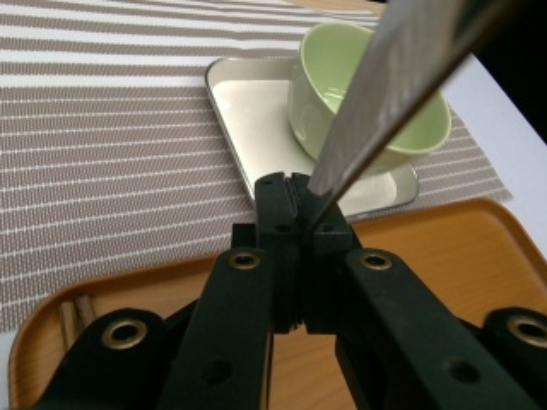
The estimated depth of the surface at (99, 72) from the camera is 26 cm.
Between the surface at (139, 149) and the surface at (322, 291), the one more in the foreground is the surface at (322, 291).
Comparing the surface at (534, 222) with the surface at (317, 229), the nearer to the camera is the surface at (317, 229).
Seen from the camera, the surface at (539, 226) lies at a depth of 37 cm.
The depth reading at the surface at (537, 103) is 55 cm.
